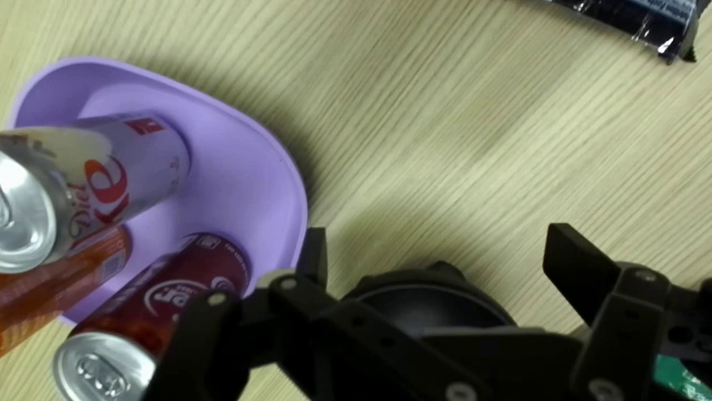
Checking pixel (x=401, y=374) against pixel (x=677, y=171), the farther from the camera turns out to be pixel (x=677, y=171).
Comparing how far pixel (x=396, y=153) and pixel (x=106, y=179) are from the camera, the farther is pixel (x=396, y=153).
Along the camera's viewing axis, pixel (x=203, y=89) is 247 millimeters out.
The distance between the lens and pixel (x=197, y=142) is 252 millimeters.
